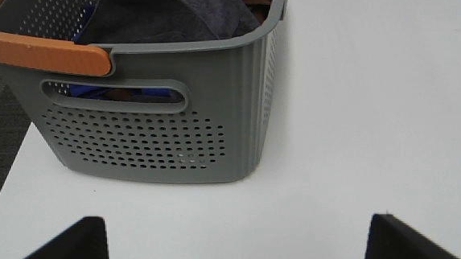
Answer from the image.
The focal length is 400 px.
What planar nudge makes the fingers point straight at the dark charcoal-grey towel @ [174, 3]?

6.6 cm to the left and 5.6 cm up

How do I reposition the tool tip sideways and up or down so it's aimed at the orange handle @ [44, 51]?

13.7 cm to the left and 2.9 cm up

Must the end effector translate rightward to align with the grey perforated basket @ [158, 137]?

no

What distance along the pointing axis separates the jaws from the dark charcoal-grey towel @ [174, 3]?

38.7 cm

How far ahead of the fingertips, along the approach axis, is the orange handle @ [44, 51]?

19.5 cm

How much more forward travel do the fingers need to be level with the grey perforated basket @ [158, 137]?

24.5 cm

